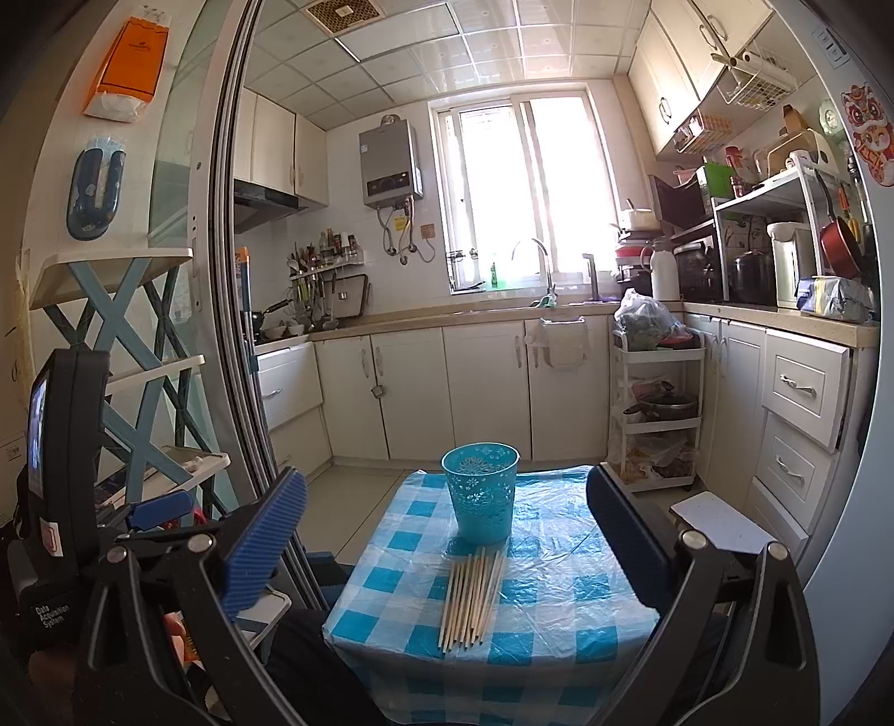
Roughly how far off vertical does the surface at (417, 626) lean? 90°.
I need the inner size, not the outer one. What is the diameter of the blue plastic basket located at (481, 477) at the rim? 0.121 meters.
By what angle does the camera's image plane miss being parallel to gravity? 9°.
